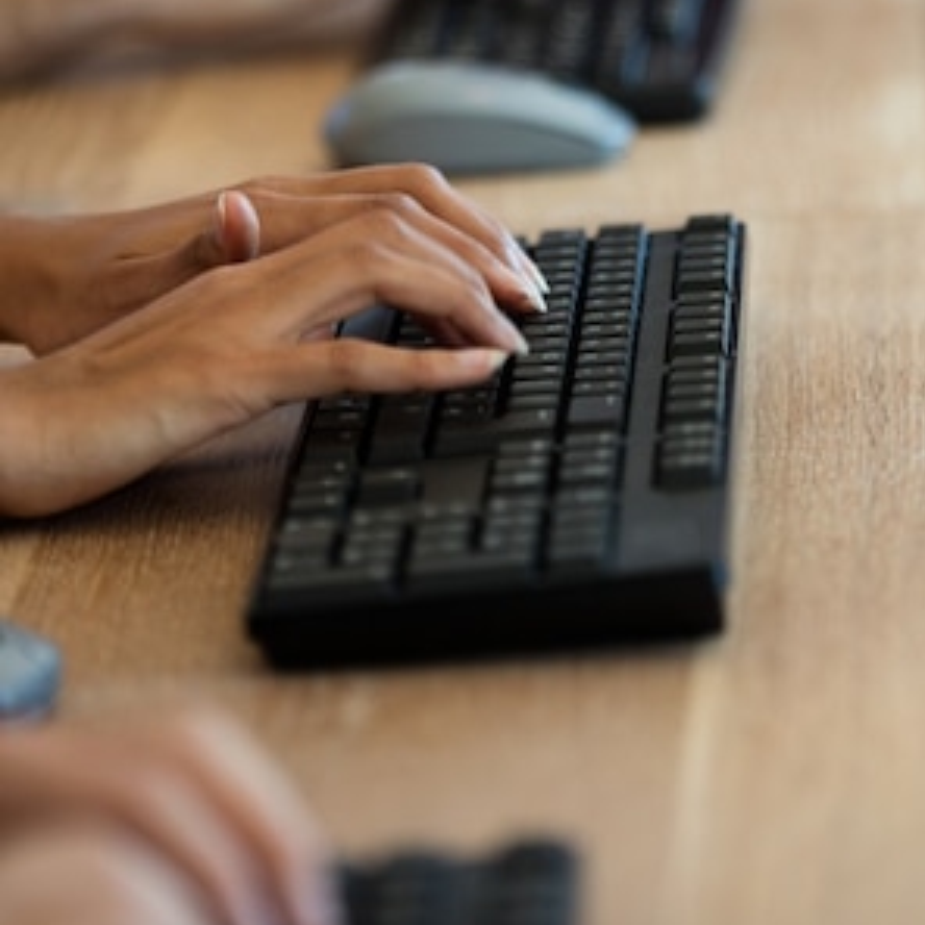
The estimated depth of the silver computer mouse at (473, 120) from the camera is 1.61 metres.
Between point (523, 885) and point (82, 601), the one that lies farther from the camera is point (82, 601).
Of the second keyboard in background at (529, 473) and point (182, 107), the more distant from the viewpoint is point (182, 107).
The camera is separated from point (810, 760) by 1.23 metres.
